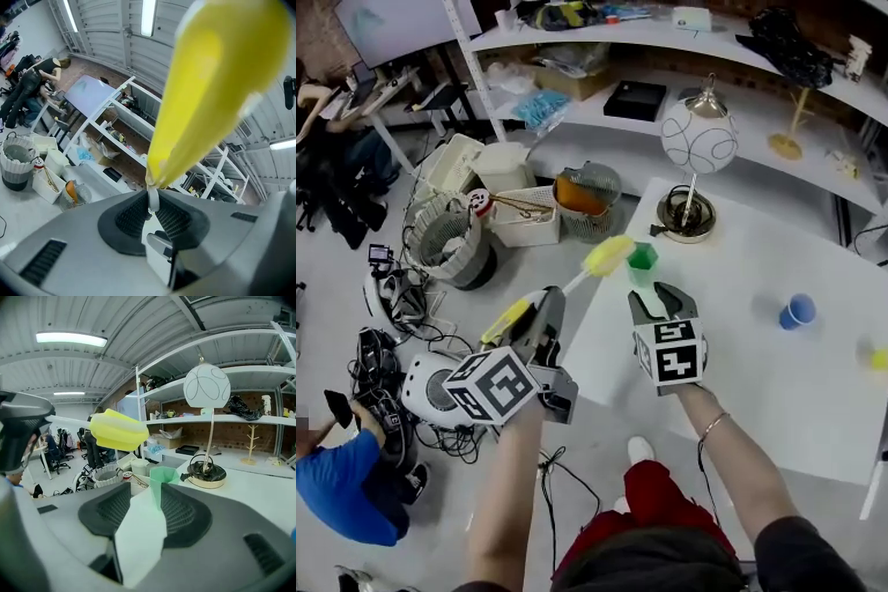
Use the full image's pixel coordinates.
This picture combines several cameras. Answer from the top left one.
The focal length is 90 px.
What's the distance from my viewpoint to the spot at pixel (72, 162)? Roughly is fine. About 1.5 m.
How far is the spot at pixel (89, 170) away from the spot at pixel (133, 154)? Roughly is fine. About 1.1 m.
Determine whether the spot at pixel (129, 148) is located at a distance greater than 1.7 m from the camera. Nope.
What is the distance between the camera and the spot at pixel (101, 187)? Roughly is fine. About 1.4 m.
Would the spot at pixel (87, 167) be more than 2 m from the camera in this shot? Nope.
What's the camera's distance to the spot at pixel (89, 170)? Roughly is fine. About 1.5 m.
